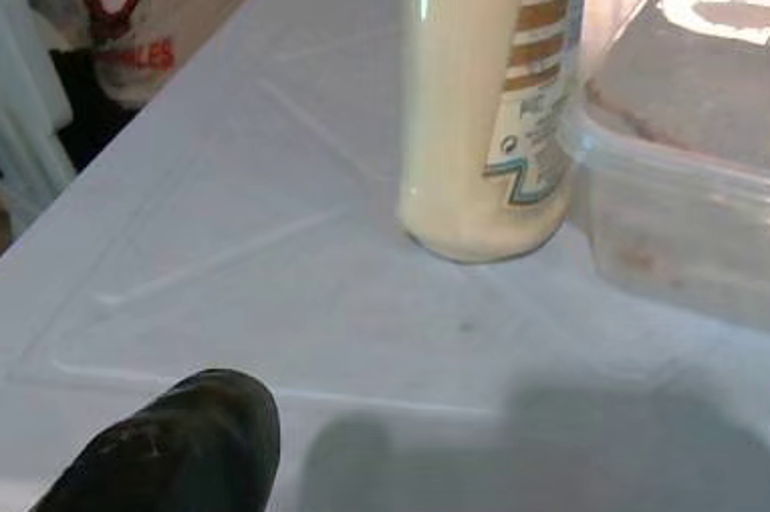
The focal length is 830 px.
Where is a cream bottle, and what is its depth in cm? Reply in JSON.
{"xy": [486, 97], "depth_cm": 19.8}
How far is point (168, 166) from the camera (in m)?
0.275
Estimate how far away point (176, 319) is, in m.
0.214
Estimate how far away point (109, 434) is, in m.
0.078
